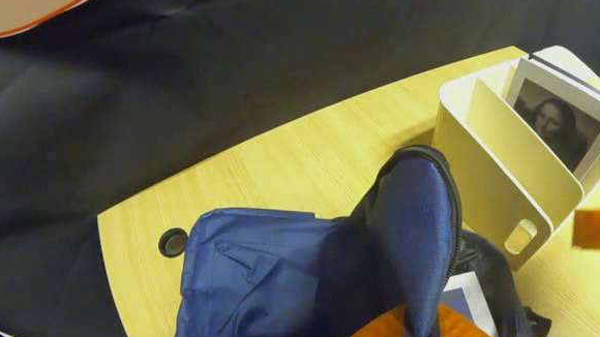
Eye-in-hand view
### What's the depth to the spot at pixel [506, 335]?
I'd estimate 28.4 centimetres.

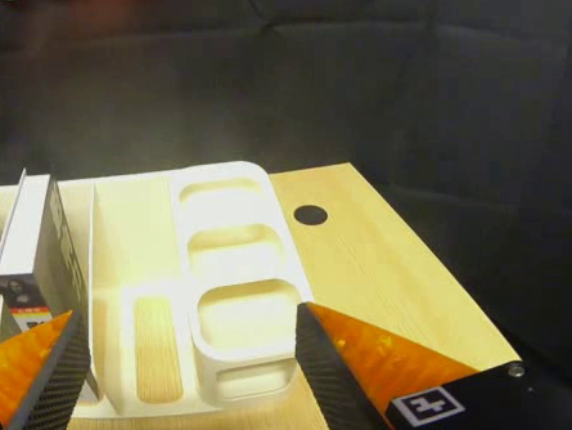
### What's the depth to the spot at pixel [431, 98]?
I'd estimate 72.7 centimetres.

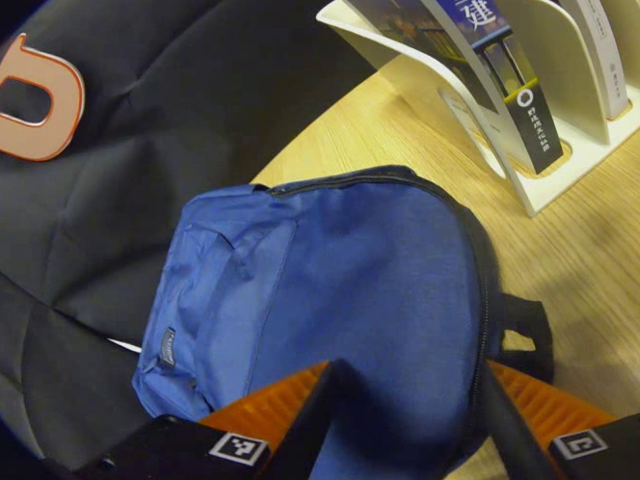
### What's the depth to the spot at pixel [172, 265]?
I'd estimate 39.6 centimetres.

